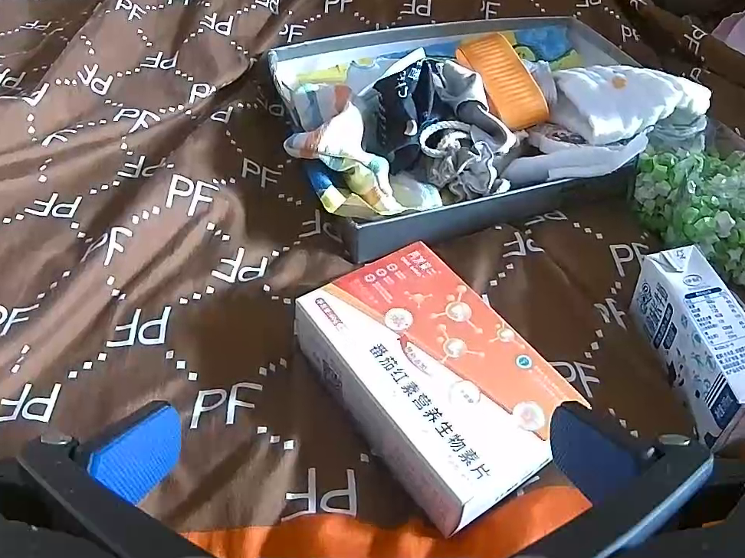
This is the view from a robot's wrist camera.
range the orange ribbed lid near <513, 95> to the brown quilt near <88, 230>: 0.32 meters.
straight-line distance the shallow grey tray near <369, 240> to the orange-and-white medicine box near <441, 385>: 0.15 meters.
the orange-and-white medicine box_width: 0.09 meters.
